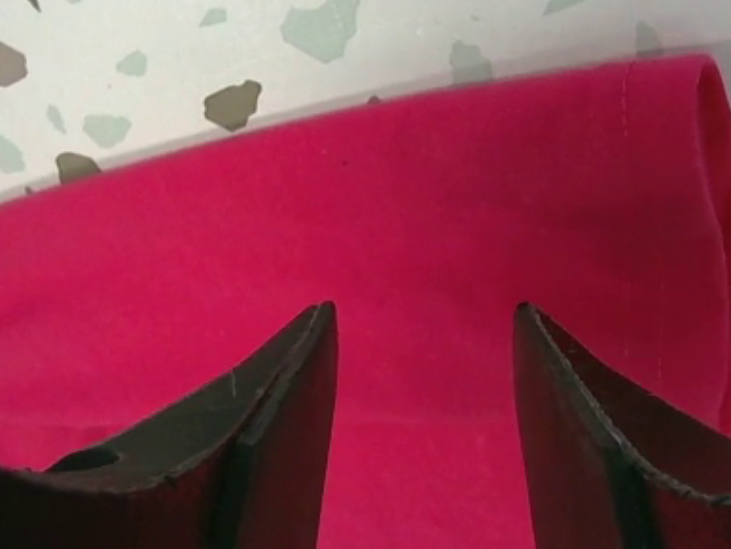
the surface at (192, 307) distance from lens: 21.8 centimeters
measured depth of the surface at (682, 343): 15.8 centimeters
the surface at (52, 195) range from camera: 22.6 centimeters
